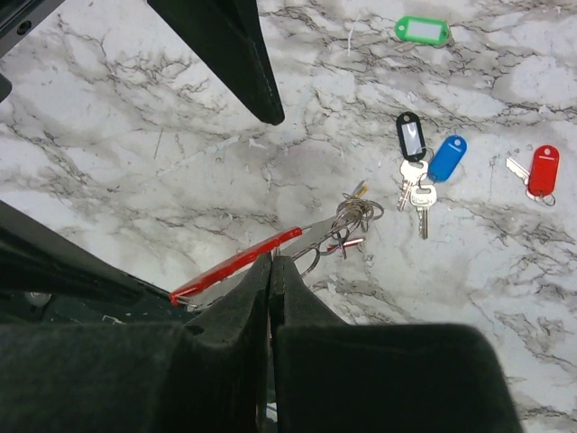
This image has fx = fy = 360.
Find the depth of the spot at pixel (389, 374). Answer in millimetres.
31
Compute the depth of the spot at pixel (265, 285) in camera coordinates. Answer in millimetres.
106
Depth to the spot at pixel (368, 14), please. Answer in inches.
13.2
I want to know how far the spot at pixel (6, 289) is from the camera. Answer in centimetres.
9.4
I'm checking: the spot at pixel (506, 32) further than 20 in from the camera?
No
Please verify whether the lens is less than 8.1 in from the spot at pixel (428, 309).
No
